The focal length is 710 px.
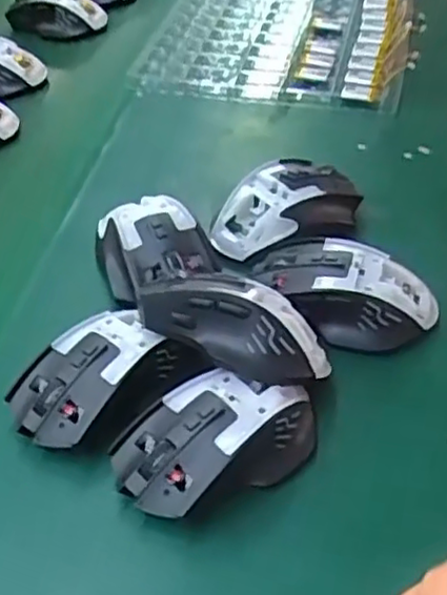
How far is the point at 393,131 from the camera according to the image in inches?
25.18

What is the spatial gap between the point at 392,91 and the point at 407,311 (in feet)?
0.99

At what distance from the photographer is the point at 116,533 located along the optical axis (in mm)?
346

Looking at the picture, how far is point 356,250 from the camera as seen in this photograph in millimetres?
453

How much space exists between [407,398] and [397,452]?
1.45 inches

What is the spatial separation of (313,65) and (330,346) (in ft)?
1.22

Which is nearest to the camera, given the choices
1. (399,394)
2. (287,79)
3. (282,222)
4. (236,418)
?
(236,418)

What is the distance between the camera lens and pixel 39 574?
0.34 metres

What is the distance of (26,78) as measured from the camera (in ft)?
2.36

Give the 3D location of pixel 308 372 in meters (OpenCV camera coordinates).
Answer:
(0.046, 0.041, 0.385)

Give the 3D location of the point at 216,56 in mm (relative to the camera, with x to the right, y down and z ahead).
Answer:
(-8, -245, 740)

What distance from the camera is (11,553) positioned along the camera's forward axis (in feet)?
1.14

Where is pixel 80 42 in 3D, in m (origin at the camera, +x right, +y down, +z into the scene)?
(-0.160, -0.284, 0.806)

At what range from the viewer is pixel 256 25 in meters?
0.77

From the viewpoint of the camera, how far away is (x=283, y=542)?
1.121ft

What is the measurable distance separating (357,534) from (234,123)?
0.41 m

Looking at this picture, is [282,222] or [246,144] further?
[246,144]

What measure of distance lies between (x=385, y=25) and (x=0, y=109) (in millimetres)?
398

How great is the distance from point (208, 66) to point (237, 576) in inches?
21.19

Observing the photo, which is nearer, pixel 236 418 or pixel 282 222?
pixel 236 418

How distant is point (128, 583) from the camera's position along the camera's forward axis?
324mm

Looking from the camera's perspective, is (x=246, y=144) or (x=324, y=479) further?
(x=246, y=144)

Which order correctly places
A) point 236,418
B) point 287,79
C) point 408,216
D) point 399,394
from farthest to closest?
1. point 287,79
2. point 408,216
3. point 399,394
4. point 236,418
